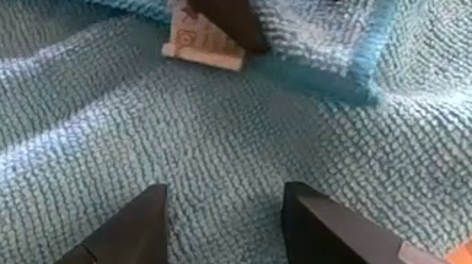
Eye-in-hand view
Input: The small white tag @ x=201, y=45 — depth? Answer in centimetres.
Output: About 12.9 cm.
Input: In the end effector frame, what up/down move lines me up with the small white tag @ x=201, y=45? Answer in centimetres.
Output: Up by 3.0 cm.
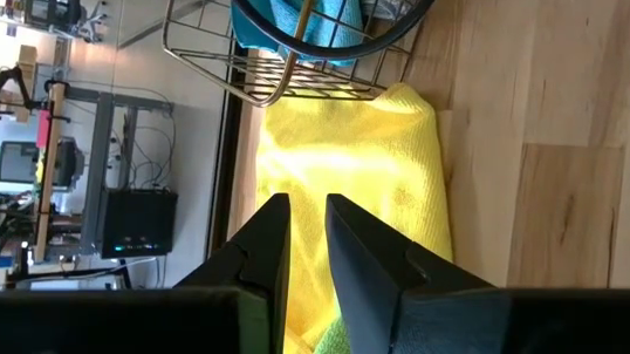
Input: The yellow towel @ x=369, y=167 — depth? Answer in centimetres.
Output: About 28.5 cm.
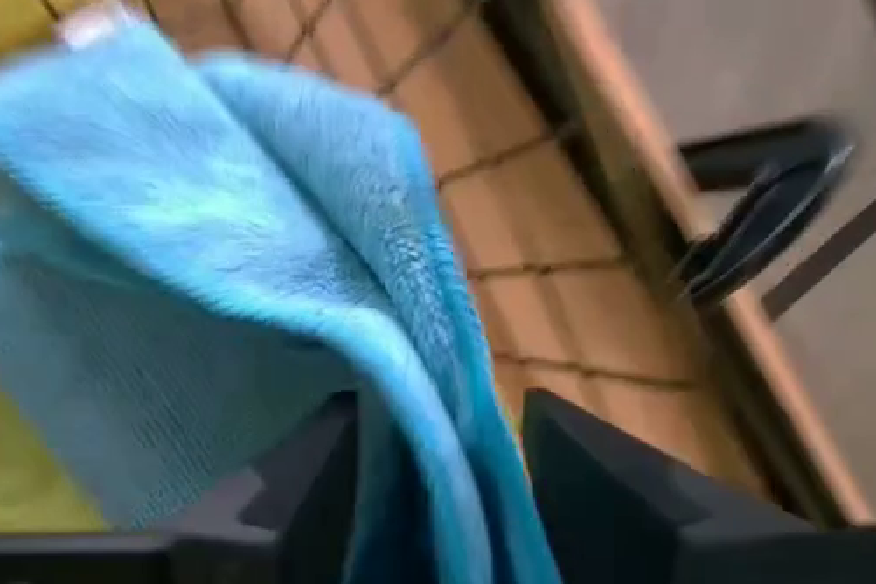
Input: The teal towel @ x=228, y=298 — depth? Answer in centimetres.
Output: About 10.6 cm.
